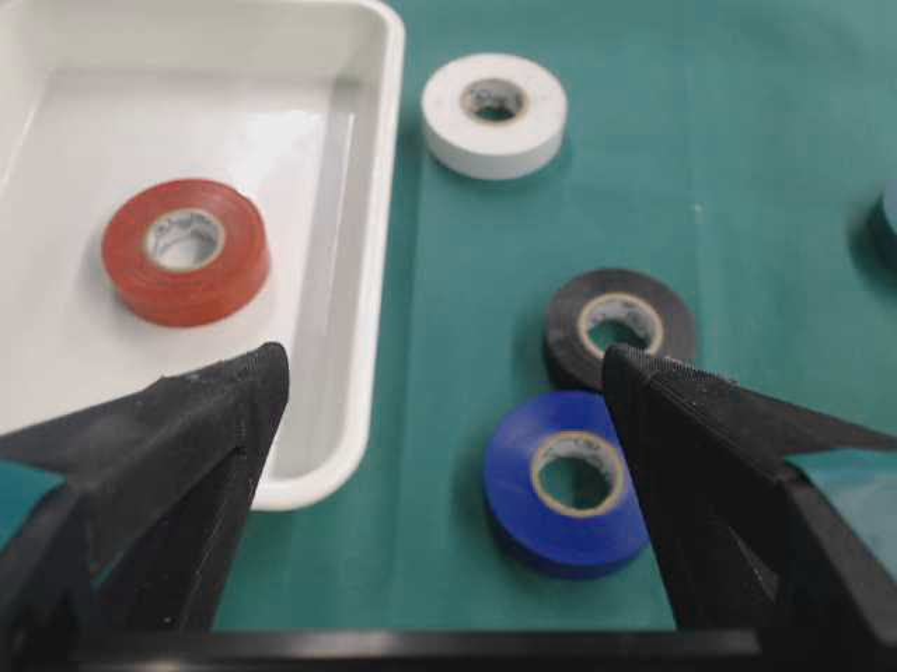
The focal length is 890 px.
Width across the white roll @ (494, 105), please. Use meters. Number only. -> 0.074
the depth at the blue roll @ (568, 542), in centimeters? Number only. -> 33.9
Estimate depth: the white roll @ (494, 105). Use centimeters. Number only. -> 49.3
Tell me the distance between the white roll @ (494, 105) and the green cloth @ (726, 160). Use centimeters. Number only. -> 12.9
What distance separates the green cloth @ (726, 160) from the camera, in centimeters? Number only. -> 47.6
